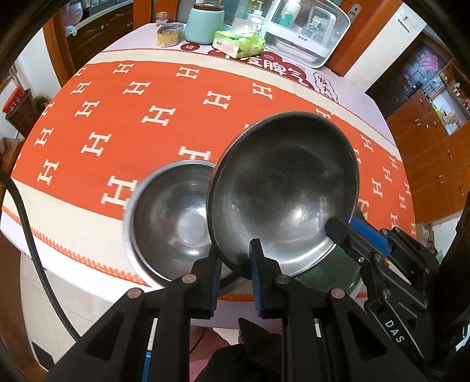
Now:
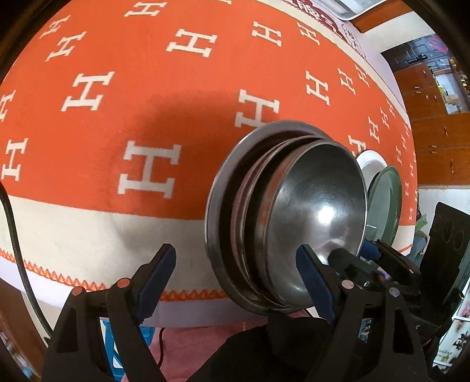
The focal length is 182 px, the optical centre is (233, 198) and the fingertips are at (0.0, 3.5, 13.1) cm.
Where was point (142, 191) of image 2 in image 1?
[113, 203]
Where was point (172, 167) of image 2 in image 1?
[130, 192]
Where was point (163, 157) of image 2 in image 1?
[127, 186]
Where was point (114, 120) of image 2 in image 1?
[107, 164]
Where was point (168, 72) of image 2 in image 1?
[140, 137]
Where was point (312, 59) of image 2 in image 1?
[256, 113]
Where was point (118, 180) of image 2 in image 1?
[102, 196]
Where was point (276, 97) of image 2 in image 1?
[209, 149]
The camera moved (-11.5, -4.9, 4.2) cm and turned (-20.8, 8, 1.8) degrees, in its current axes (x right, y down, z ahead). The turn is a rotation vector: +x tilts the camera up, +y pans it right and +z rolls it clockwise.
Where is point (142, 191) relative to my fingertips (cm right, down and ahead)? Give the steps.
In image 1: (113, 203)
Lens distortion: too large to triangulate
Depth ≈ 12.3 cm
Right of the camera ≈ -6.8 cm
Down from the camera ≈ -0.6 cm
From the fingertips = (right, down, depth) - fingertips = (-6.8, -0.6, 12.3) - (0.0, 3.5, 13.1) = (-6.8, -4.1, -0.8) cm
Between the fingers? no
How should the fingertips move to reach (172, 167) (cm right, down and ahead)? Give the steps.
In image 1: (130, 192)
Lens distortion: too large to triangulate
Depth ≈ 13.0 cm
Right of the camera ≈ -4.6 cm
Down from the camera ≈ -2.4 cm
From the fingertips = (right, down, depth) - fingertips = (-4.6, -2.4, 13.0) - (0.0, 3.5, 13.1) = (-4.6, -5.9, -0.1) cm
Between the fingers? no
